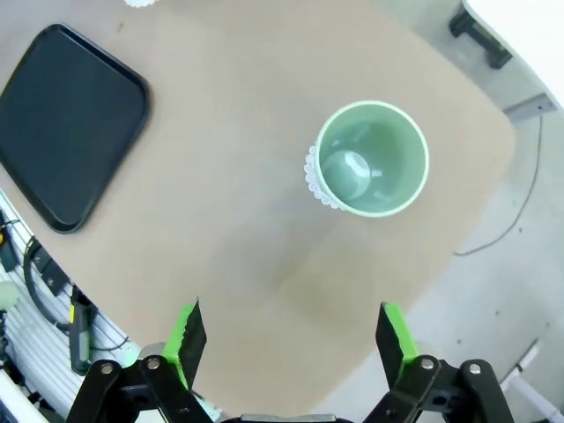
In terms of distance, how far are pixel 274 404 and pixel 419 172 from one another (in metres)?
0.369

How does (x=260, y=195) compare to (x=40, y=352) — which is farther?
(x=40, y=352)

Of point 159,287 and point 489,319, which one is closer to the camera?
point 159,287

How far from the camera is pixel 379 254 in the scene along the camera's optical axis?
0.386 m

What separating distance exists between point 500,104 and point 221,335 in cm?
147.4

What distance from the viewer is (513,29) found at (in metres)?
0.360

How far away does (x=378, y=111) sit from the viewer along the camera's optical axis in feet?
0.764

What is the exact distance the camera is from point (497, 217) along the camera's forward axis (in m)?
1.209

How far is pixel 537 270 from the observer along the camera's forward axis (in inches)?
47.67

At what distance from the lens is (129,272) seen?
1.340ft

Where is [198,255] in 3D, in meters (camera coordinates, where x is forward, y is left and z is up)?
(0.401, 0.108, -0.045)

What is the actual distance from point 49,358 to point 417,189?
86.3 cm

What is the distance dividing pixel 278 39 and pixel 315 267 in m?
0.302

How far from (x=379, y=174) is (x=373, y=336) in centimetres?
20.9

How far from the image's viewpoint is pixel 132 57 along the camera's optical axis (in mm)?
390

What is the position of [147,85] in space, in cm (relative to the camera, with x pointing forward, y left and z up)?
(39.1, 18.8, 18.8)

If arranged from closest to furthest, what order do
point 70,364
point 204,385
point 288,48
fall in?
point 288,48
point 204,385
point 70,364

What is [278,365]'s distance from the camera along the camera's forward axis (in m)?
0.403

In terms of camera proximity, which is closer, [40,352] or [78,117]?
[78,117]

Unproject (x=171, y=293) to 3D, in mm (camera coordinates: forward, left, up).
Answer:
(406, 150, -99)

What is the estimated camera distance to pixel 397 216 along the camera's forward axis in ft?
1.253

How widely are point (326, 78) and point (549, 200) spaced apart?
149.9cm

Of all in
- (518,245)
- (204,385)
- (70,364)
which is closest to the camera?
(204,385)
